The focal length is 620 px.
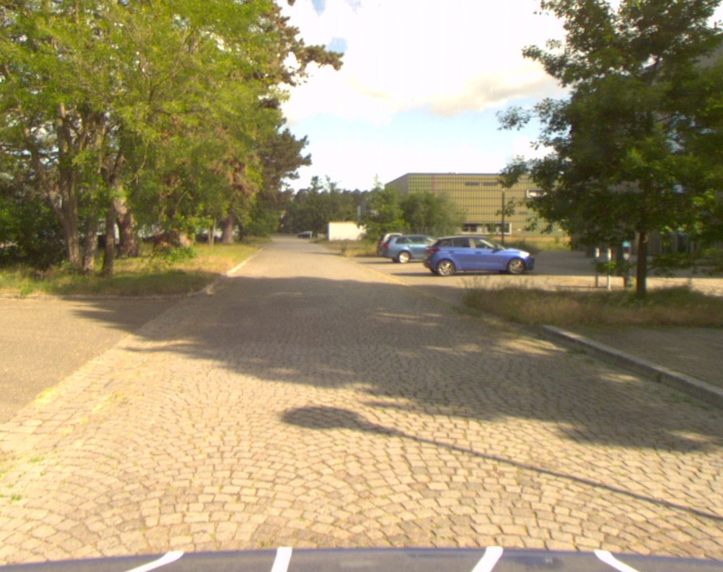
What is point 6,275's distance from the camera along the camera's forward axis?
14.7 m

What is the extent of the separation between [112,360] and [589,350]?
643 cm

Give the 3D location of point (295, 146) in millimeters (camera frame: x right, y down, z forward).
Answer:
(-5246, -10571, 46134)

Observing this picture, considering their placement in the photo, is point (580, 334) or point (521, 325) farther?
point (521, 325)

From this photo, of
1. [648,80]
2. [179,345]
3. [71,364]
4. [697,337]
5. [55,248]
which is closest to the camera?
[71,364]

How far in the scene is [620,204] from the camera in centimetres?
1100

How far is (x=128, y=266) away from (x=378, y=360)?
1555cm

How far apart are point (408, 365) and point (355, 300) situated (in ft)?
24.3

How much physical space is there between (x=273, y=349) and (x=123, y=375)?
222 centimetres

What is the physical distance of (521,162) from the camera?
12.6m

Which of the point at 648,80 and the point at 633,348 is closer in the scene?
the point at 633,348

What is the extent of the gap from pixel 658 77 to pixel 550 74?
2.00 metres

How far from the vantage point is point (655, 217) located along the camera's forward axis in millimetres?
12459

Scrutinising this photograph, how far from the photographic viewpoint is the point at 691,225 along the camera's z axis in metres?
11.6

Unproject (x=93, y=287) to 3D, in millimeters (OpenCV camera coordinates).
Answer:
(-6767, 51, 14866)

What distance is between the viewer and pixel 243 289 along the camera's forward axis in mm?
17899

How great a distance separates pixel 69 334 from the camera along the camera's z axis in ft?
31.6

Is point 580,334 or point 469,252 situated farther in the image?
point 469,252

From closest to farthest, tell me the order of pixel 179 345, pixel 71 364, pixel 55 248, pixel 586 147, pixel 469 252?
1. pixel 71 364
2. pixel 179 345
3. pixel 586 147
4. pixel 55 248
5. pixel 469 252

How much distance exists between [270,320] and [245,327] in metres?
0.92

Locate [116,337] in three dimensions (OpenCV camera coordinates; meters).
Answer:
(-3.93, 0.82, 9.54)

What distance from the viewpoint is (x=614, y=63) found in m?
11.3

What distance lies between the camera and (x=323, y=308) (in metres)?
13.3
